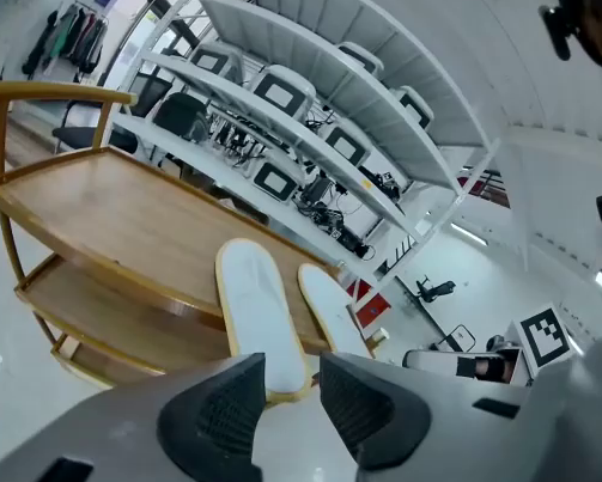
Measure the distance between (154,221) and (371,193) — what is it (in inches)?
36.59

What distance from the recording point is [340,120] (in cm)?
94.1

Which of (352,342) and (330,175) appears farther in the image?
(330,175)

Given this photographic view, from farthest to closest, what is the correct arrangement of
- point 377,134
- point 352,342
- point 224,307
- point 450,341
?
point 450,341 > point 377,134 > point 352,342 > point 224,307

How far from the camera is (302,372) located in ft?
0.458

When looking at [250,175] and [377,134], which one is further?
[377,134]

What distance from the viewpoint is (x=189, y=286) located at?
0.173m

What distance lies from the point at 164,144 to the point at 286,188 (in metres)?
0.702

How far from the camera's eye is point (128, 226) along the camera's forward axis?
0.181m

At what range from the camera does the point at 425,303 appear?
13.250ft

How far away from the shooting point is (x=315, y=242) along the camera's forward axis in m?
1.012

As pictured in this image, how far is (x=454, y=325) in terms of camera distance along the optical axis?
3185 millimetres

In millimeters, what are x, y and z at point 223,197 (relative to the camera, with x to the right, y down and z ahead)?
(-443, -256, 994)

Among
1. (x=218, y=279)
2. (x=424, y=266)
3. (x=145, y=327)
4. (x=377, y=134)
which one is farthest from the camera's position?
(x=424, y=266)

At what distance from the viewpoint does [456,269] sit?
12.583ft

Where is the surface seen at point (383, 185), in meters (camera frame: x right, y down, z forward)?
(0.548, -0.377, 1.156)

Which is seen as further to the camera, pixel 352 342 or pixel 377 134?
pixel 377 134

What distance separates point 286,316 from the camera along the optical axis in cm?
19.7

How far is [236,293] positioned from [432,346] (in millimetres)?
4386

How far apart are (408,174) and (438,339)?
13.383 ft

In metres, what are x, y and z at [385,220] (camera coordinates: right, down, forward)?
(0.764, -0.195, 1.571)

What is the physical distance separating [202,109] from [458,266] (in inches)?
222.72

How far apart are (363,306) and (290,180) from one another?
1007 millimetres
